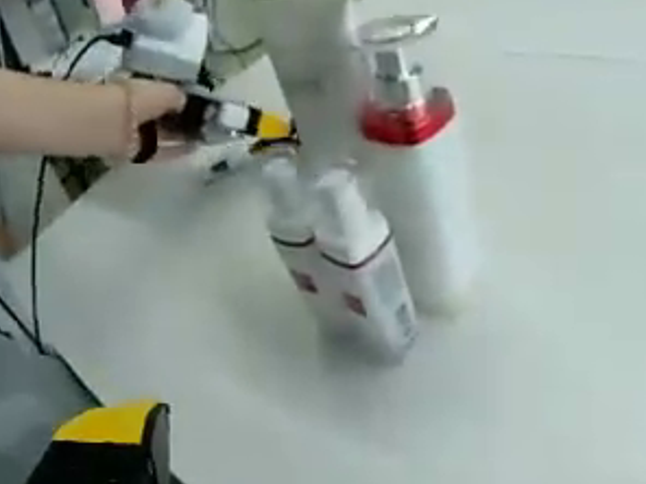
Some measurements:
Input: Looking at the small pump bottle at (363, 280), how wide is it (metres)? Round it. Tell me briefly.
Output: The width of the small pump bottle at (363, 280) is 0.04 m.
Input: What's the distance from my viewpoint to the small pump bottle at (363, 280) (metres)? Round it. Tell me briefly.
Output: The camera is separated from the small pump bottle at (363, 280) by 0.21 m.
